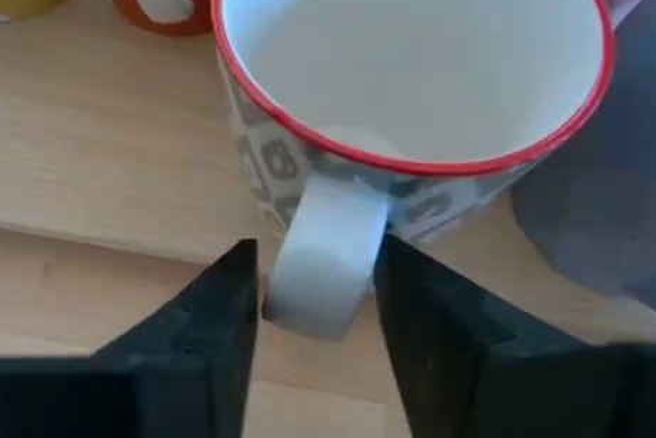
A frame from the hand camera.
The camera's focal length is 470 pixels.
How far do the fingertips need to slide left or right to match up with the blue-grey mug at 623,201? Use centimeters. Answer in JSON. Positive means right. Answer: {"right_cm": 8.7}
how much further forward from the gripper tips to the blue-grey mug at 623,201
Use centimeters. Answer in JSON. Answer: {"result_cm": 2.4}
